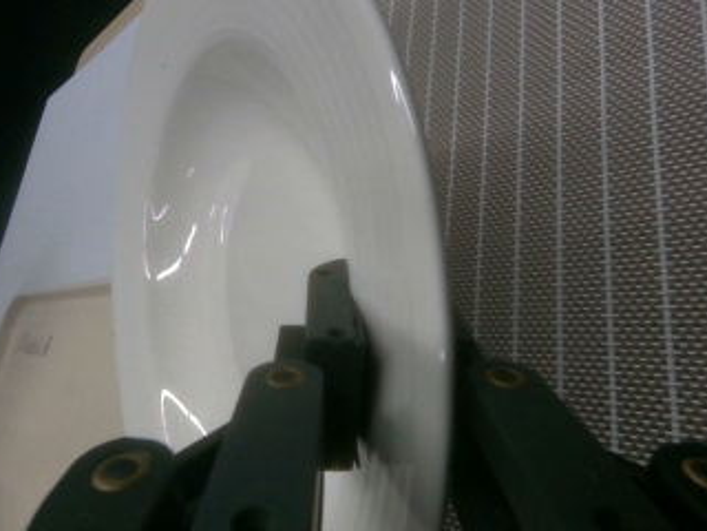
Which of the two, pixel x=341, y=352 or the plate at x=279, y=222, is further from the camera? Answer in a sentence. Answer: Seen from the camera, of pixel x=341, y=352 and the plate at x=279, y=222 the further one is the plate at x=279, y=222.
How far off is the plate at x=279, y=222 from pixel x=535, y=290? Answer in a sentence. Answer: The Euclidean distance from pixel x=535, y=290 to the plate at x=279, y=222 measures 87mm.
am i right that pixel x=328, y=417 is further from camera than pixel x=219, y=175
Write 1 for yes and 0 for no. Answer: 0
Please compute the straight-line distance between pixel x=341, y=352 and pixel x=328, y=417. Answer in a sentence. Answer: The real-world distance between pixel x=341, y=352 and pixel x=328, y=417 is approximately 11mm.
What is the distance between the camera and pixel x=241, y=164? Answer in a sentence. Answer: Measured from the camera, pixel x=241, y=164 is 181mm away.
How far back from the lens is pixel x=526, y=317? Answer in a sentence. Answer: The scene depth at pixel x=526, y=317 is 153mm.
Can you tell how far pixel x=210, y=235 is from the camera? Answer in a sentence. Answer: Relative to the camera, pixel x=210, y=235 sits at a depth of 200mm.
